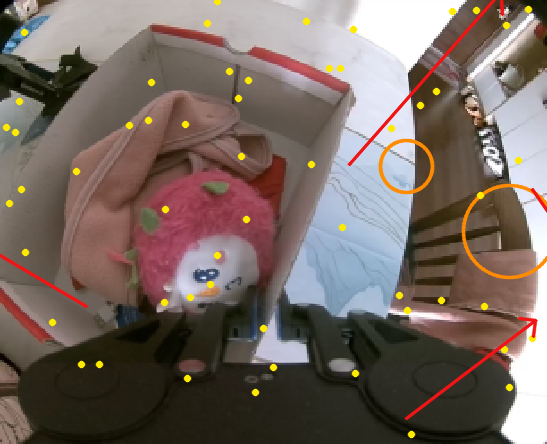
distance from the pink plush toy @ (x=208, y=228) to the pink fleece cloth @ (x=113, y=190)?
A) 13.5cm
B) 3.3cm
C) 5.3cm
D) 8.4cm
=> D
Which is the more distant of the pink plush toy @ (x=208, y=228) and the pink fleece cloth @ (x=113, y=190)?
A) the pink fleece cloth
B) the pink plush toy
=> A
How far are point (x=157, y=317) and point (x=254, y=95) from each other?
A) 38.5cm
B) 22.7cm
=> B
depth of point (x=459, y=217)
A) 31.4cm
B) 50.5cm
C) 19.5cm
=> B
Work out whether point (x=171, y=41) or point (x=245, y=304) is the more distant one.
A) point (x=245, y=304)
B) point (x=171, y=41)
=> B
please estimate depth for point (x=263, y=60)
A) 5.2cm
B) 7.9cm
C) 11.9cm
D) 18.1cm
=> D
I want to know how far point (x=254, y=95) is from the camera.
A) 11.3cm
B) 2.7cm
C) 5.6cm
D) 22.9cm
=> D
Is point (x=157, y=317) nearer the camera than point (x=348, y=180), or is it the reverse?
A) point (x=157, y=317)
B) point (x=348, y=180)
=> A
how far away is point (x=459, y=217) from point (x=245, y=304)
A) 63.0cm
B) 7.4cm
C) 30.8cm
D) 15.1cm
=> A
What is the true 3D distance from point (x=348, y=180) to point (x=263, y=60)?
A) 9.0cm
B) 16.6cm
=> B
